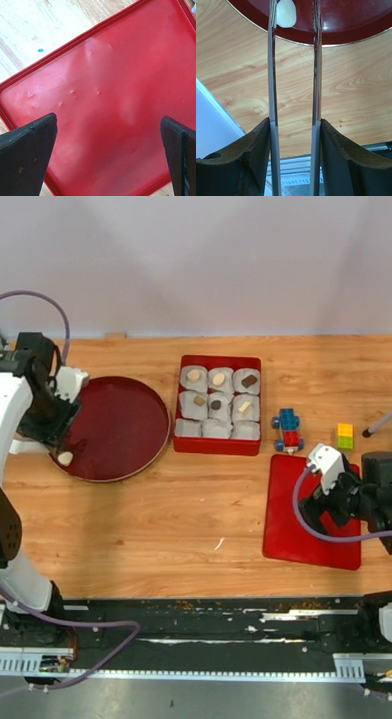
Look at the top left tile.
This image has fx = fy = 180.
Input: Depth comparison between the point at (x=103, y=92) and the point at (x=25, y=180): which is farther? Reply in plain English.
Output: The point at (x=103, y=92) is the more distant one.
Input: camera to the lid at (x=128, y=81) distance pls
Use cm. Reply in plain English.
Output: Estimated at 20.5 centimeters.
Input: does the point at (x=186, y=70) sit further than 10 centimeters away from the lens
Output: Yes
